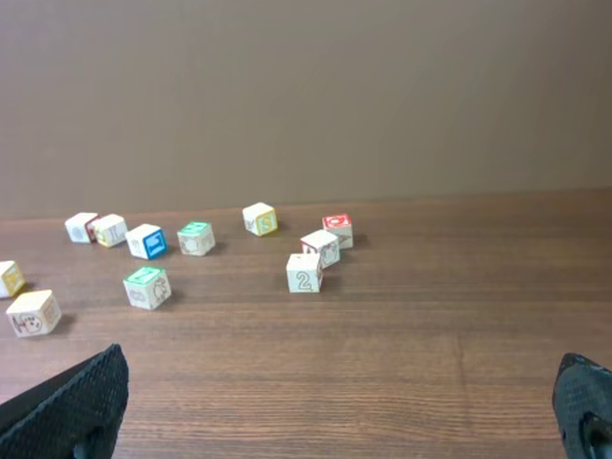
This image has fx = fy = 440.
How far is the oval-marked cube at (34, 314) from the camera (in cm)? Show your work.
True size ≈ 4.2 cm
Endpoints: (25, 294), (43, 334)
Size in the image = √((43 - 25)² + (334 - 294)²) = 44 px
Depth = focal length · true size / size in the image = 440 · 4.2 / 44 = 42.0 cm
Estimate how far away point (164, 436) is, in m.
0.303
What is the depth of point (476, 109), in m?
0.576
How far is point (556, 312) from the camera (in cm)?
38.5
